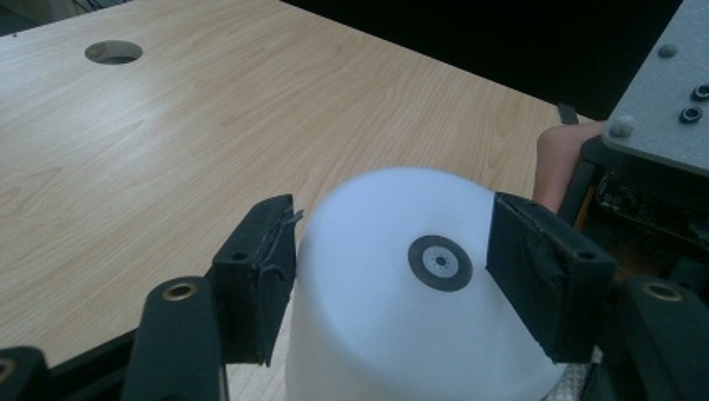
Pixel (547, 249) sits 0.07 metres from the camera.
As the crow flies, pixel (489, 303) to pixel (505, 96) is 0.42 metres.
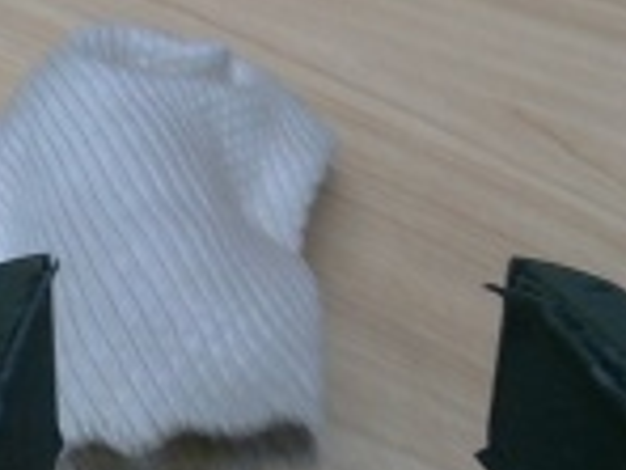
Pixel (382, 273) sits 0.20 metres from the camera.
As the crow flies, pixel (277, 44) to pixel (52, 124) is 0.08 metres.
